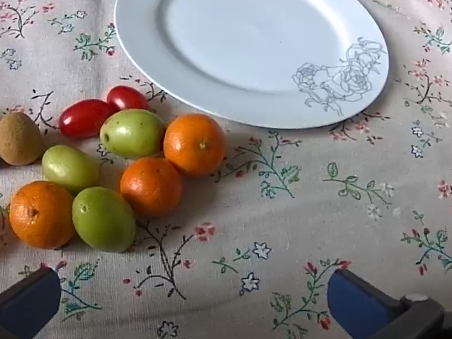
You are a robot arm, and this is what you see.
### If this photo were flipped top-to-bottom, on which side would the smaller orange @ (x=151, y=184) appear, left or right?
Left

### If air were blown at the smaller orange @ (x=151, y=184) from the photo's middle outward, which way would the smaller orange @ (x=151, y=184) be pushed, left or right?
Left

